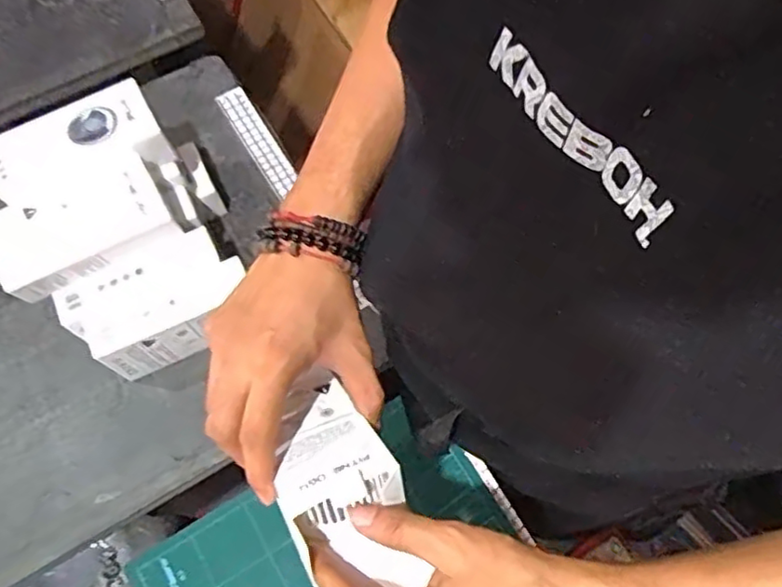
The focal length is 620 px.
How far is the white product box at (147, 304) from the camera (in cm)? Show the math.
Opposite edges: (86, 346), (239, 257)
Actual size ≈ 16.7 cm
Apparent size = √((239 − 86)² + (346 − 257)²) = 177 px
Depth = focal length × actual size / apparent size = 620 × 16.7 / 177 = 58.5 cm
